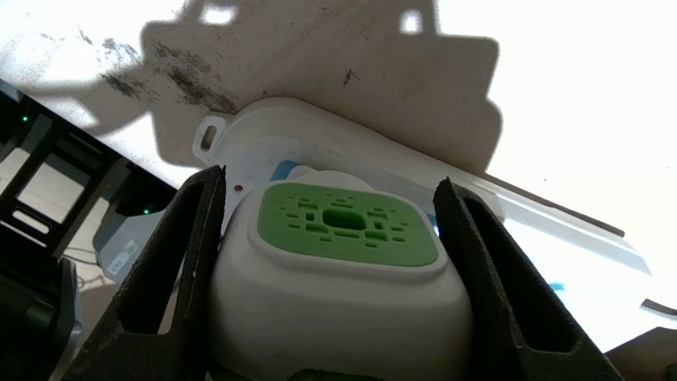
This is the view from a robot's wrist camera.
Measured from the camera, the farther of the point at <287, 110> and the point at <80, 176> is the point at <80, 176>.
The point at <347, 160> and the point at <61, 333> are thirty-one centimetres apart.
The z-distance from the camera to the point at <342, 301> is eight centimetres.
